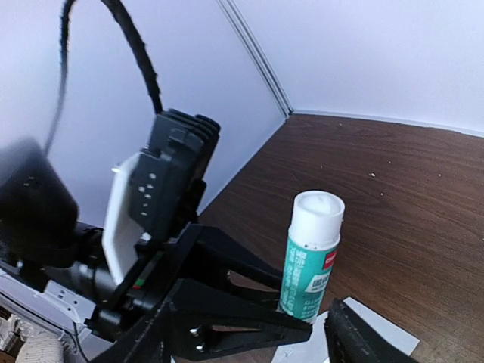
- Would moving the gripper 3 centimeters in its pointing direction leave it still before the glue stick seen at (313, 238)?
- No.
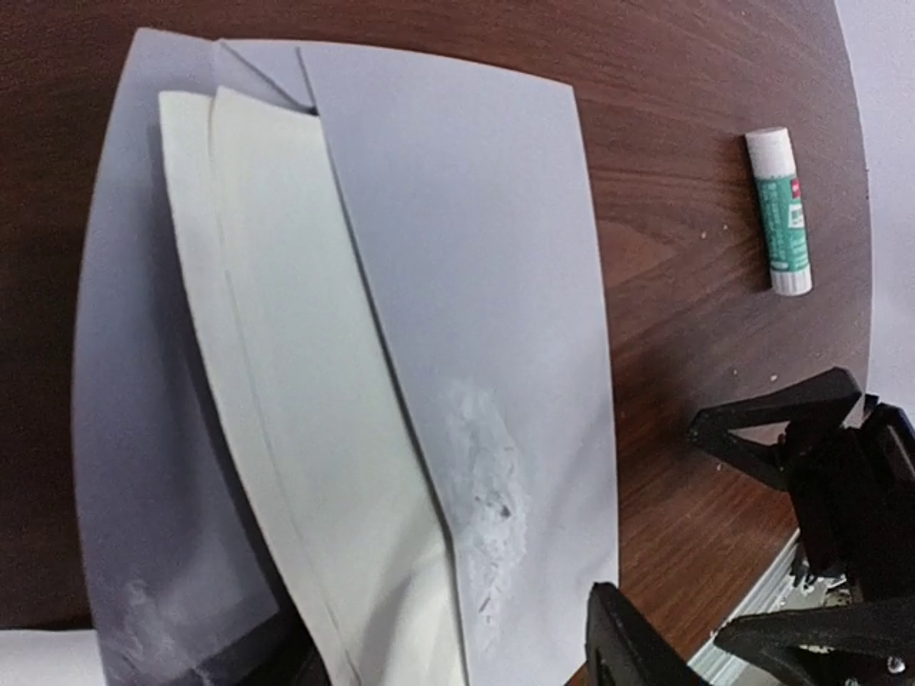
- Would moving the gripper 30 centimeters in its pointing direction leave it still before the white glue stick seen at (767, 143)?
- No.
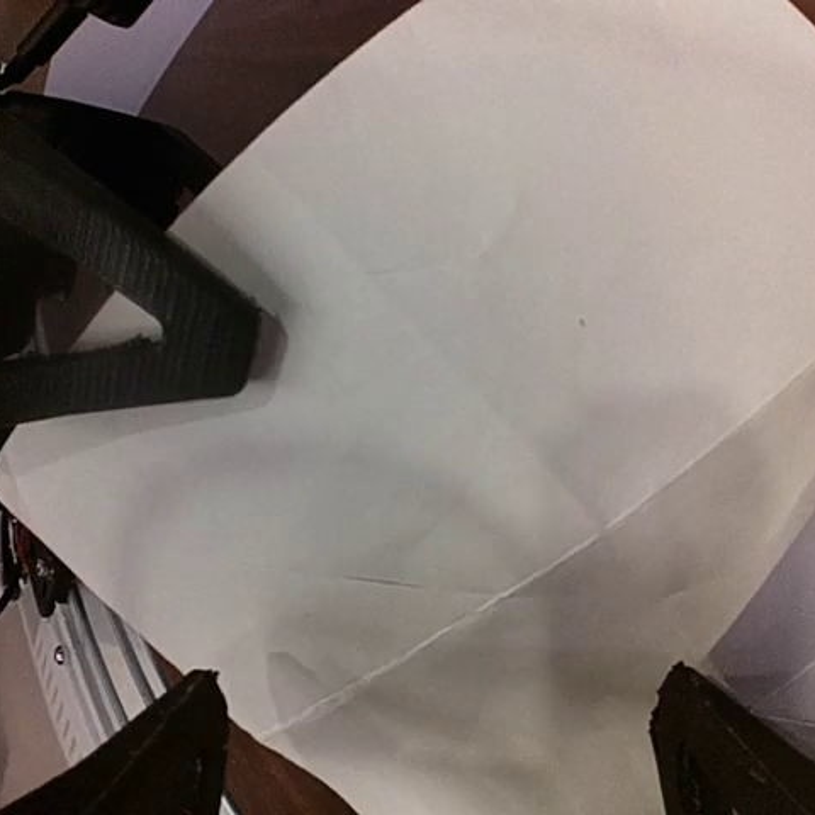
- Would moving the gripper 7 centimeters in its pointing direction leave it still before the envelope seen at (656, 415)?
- No.
